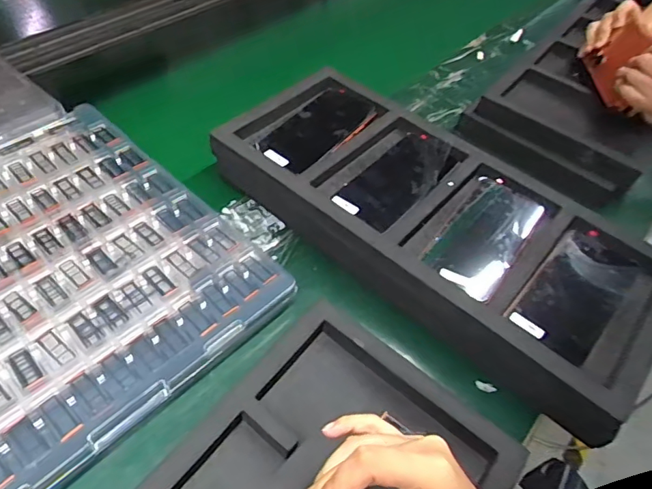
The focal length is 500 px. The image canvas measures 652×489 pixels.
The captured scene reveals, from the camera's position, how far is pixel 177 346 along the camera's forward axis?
17.31 inches

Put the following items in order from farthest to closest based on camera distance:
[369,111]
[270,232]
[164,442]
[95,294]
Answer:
[369,111] → [270,232] → [95,294] → [164,442]

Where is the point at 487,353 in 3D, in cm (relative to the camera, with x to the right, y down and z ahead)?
(14.8, 10.1, 47.5)

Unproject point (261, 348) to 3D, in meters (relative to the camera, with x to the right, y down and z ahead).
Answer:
(-0.064, 0.102, 0.481)

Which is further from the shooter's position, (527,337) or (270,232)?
(270,232)

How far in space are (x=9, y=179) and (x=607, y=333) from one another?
649 mm

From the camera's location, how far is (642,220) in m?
0.783

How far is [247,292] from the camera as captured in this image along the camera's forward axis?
0.488 m

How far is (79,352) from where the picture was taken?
42.0 cm

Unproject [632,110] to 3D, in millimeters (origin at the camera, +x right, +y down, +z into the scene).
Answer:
(384, -168, 660)

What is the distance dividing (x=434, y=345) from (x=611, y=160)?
347mm

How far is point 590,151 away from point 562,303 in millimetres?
241

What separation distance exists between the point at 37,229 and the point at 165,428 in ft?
0.813

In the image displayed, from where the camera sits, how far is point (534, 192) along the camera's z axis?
588mm

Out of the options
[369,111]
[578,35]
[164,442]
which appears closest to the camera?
[164,442]

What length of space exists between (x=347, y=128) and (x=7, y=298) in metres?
0.422

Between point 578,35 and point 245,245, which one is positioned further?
point 578,35

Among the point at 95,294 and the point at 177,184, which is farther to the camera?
the point at 177,184

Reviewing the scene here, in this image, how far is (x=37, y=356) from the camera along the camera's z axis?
414mm

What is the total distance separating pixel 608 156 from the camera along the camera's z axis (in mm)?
653

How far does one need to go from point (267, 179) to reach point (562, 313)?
12.92 inches

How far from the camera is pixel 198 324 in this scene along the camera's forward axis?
457 mm

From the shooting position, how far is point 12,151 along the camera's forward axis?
570mm
